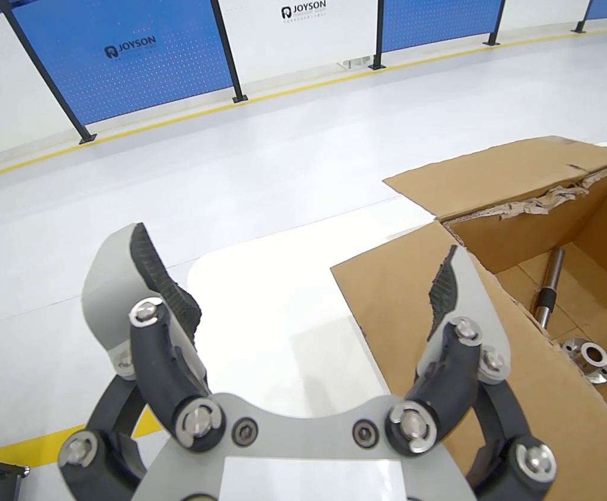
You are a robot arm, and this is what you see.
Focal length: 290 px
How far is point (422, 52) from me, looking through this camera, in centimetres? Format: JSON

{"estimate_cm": 285}

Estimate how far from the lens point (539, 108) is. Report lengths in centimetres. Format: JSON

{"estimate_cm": 199}

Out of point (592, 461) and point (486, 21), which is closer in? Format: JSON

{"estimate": "point (592, 461)"}

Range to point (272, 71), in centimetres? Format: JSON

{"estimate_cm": 251}

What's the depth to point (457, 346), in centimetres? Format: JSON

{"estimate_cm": 8}

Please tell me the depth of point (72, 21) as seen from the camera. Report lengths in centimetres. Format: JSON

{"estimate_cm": 182}

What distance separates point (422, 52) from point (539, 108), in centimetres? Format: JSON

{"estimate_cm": 144}

